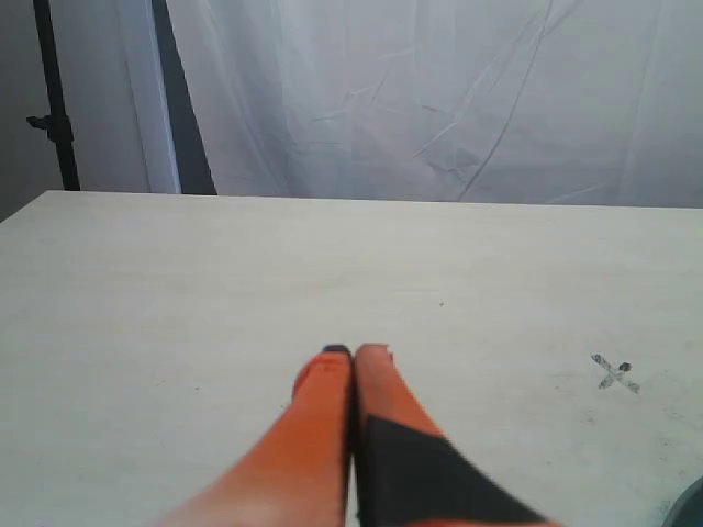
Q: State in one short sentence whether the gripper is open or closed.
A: The gripper is closed.
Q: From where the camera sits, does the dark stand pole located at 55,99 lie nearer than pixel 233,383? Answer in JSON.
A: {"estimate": false}
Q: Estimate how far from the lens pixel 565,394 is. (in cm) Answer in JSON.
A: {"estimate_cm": 39.3}
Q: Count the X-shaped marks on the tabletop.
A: One X-shaped mark
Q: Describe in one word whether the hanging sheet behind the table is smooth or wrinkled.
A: Wrinkled
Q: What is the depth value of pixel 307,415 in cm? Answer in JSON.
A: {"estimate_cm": 8.5}
